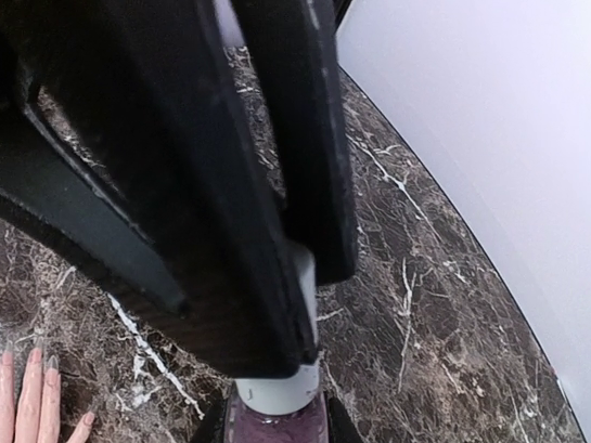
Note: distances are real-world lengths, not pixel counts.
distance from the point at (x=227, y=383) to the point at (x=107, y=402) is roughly 10.2 cm
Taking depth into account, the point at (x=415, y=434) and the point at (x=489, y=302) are 23.7 cm apart.
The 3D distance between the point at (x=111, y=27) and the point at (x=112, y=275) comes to 3.1 cm.
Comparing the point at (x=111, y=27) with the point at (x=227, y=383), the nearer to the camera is the point at (x=111, y=27).
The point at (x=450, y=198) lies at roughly 60.5 cm from the camera.
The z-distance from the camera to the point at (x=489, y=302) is 47.4 cm.
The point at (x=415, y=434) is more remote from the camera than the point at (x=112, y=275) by 28.0 cm.
